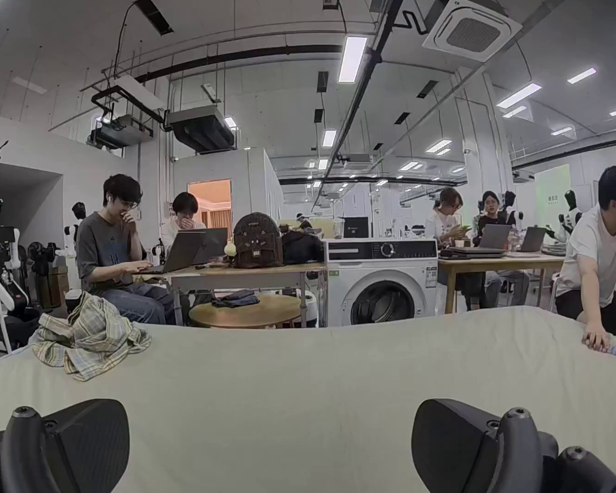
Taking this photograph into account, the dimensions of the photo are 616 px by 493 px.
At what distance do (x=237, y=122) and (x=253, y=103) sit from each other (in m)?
0.707

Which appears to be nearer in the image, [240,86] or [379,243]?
[379,243]

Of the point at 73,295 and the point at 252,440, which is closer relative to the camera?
the point at 252,440

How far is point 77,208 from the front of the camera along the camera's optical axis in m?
2.504

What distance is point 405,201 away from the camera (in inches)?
305.99

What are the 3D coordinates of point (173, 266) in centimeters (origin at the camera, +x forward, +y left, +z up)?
(116.9, 65.7, -8.9)

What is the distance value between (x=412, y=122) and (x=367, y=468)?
9.027 m

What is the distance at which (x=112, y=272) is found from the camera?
3.641 feet

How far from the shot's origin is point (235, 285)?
1293 millimetres

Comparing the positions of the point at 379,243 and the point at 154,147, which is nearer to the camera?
the point at 379,243

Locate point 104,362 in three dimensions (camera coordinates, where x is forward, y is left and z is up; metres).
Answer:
(0.451, 0.481, -0.270)

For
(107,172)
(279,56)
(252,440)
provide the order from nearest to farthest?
(252,440), (107,172), (279,56)

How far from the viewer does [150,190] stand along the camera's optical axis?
5.148 metres

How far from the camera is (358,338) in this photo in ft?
2.433

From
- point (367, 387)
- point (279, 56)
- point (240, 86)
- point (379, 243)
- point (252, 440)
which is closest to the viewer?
point (252, 440)

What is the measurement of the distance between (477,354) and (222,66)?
22.025 feet

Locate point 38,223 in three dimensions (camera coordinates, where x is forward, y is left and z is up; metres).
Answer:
(2.968, 4.748, 0.595)

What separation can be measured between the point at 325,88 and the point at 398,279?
6.678 m

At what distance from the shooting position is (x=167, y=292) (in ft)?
4.660

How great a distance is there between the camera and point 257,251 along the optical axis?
3.923ft

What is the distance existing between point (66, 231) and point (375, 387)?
372.1 centimetres

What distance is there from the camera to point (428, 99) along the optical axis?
6.682m

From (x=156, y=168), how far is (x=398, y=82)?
21.498ft
